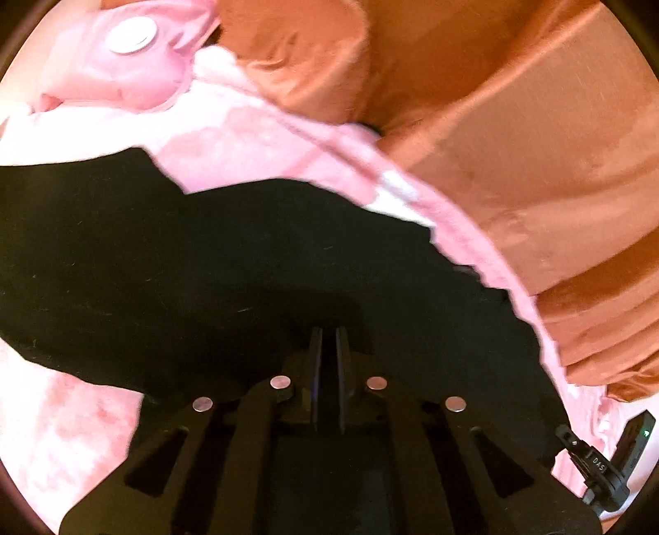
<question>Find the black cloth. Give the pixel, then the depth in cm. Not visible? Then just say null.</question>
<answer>x=205, y=263, 12cm</answer>
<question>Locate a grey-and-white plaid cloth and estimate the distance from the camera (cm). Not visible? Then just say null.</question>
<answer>null</answer>
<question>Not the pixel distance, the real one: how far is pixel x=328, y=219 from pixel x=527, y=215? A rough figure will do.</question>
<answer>23cm.</answer>
